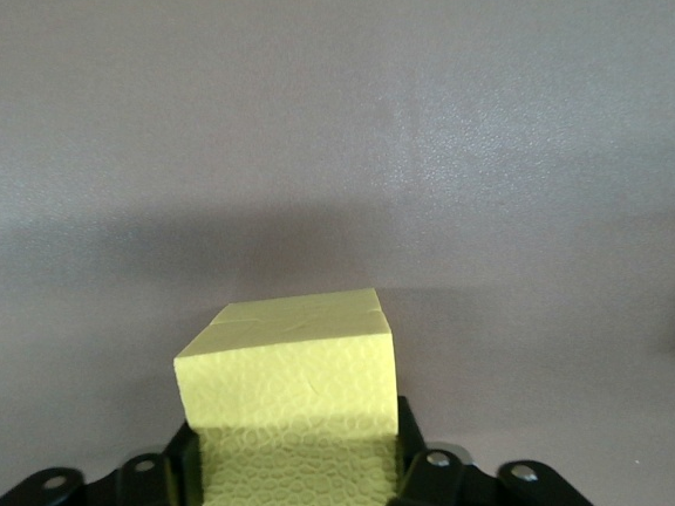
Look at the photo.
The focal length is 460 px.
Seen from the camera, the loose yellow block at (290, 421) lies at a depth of 12.9 centimetres.
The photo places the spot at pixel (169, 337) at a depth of 18.4 centimetres.
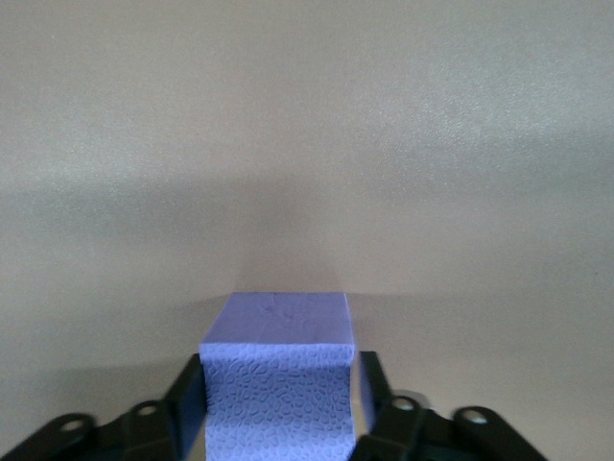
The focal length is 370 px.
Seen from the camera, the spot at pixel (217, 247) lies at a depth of 19.0 centimetres.
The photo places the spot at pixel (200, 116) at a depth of 17.8 centimetres.
